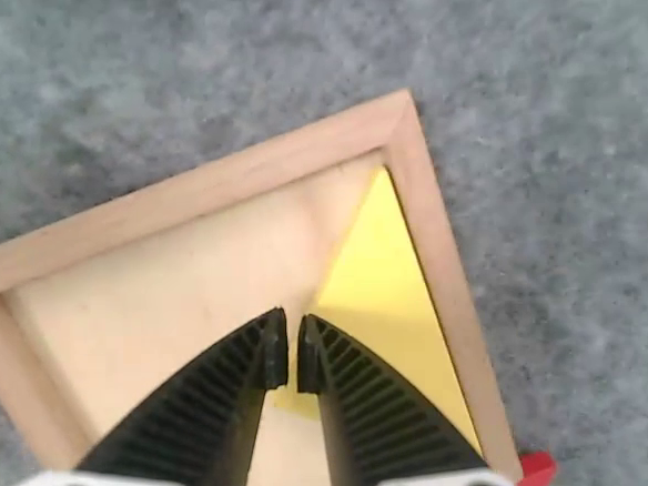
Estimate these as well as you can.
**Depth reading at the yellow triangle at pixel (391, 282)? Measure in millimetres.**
144 millimeters

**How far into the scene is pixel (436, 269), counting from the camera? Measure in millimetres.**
145 millimeters

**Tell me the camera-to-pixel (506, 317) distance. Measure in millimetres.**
153 millimeters

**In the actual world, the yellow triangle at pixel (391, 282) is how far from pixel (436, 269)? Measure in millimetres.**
14 millimeters

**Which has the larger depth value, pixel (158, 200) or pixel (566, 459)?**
pixel (566, 459)

